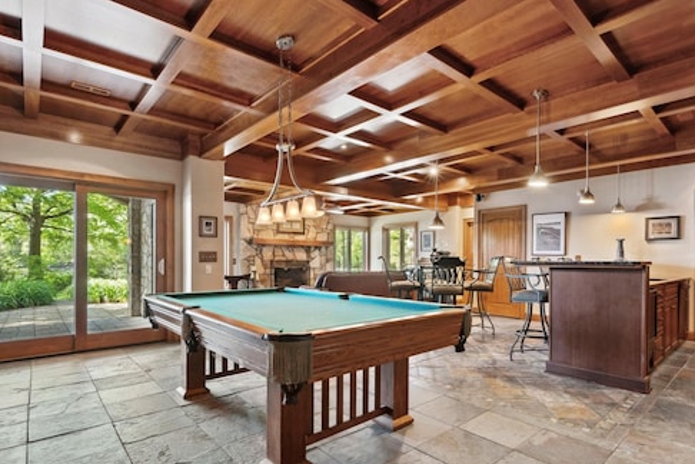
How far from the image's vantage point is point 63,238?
15.9 feet

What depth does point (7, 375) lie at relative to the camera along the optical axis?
3.91 metres

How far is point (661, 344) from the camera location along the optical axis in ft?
12.2

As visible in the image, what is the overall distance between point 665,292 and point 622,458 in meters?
2.76

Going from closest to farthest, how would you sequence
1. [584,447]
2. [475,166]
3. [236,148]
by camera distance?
[584,447] < [236,148] < [475,166]

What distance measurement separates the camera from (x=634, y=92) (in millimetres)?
3027

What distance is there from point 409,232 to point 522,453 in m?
8.64

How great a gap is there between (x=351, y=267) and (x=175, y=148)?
7.06 meters

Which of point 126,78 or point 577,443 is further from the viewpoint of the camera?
point 126,78

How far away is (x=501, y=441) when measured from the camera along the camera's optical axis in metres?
2.20

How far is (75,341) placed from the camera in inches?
187

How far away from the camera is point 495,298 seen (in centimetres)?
719

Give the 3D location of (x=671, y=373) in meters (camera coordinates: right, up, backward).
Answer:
(3.21, -1.39, -3.40)

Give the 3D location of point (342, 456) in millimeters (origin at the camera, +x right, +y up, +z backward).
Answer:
(-22, -1292, -2151)

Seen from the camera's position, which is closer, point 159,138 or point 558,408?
point 558,408

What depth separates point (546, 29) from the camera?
2597 mm

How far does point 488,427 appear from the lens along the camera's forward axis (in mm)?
2399

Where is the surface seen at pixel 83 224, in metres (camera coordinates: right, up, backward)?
(-3.05, 0.07, -4.92)

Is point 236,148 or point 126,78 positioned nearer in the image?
point 126,78

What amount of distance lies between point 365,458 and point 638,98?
3.43m

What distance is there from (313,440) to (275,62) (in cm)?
273

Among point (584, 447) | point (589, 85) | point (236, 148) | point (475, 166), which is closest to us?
point (584, 447)

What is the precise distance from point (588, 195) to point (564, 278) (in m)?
1.91
